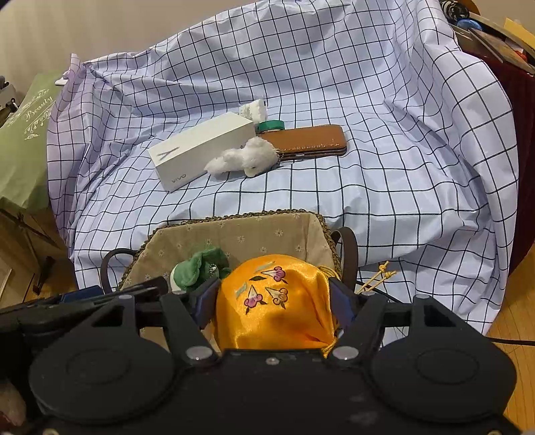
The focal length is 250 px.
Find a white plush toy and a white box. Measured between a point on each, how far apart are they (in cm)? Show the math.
White plush toy: at (253, 159), depth ≈ 34.7 cm
White box: at (181, 157), depth ≈ 37.4 cm
Offset in the image plane ≈ 12.1 cm
Depth offset = 37.4 - 34.7 = 2.7 cm
Straight-line distance = √(offset in the image plane² + depth offset²) = √(12.1² + 2.7²) = 12.4 cm
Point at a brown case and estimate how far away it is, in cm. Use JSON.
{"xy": [320, 141], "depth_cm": 38.8}
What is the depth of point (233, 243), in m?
0.329
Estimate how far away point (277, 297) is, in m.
0.113
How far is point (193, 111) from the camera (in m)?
0.598
